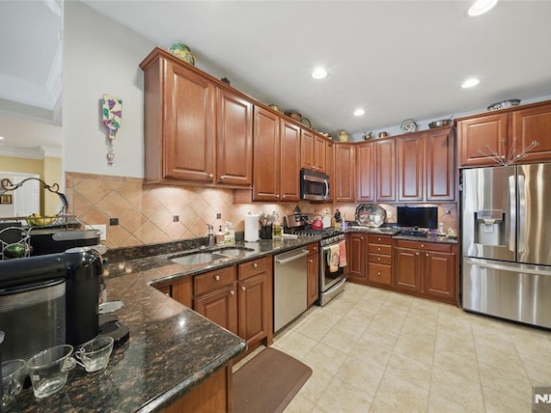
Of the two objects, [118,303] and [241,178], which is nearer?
[118,303]

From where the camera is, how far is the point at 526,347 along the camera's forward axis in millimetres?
1974

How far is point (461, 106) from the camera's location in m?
3.02

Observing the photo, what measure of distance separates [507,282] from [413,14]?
9.51 feet

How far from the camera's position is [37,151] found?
1751 mm

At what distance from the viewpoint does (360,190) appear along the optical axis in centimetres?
388

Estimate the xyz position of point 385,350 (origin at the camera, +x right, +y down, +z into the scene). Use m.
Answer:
(1.03, 1.33, 1.99)

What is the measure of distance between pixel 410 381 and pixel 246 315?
1.38m

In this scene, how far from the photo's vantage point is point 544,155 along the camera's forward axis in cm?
231

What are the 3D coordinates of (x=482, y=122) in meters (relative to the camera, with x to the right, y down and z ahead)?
(2.59, -1.05, 2.64)

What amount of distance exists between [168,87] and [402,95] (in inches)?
107

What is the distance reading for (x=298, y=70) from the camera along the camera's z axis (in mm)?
2291

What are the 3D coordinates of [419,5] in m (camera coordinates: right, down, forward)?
(1.02, -1.41, 1.51)

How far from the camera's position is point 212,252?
7.23 feet

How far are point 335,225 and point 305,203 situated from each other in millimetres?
846

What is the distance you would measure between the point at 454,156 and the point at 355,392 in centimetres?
316

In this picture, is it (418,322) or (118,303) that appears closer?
(118,303)

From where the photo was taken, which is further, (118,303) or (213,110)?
(213,110)

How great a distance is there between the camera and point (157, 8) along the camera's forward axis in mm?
1627

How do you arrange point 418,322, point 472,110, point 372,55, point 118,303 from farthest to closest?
point 472,110, point 418,322, point 372,55, point 118,303

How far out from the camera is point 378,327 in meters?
2.36

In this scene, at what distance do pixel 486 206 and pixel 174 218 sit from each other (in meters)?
3.45

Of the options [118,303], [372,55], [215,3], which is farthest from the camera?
[372,55]
